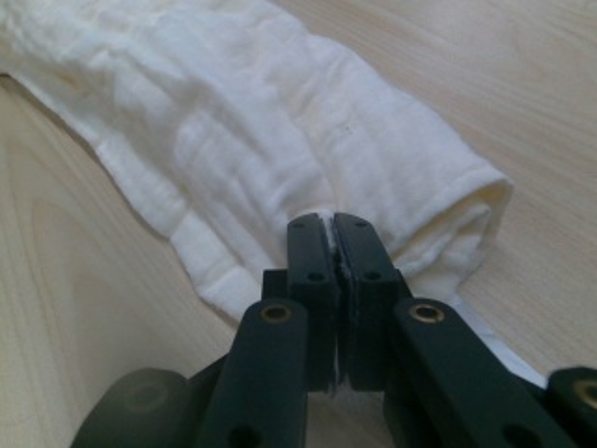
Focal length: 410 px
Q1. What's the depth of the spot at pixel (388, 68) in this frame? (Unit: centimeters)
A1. 15.4cm

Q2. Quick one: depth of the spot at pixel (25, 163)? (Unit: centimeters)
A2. 16.1cm

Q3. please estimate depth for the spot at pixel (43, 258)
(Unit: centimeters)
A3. 13.6cm

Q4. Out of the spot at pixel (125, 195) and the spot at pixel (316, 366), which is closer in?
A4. the spot at pixel (316, 366)

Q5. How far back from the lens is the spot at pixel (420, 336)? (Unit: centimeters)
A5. 6.4cm

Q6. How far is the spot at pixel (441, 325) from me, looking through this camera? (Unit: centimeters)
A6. 6.6cm

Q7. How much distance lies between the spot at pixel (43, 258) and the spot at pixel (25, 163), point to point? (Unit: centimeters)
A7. 5.1cm

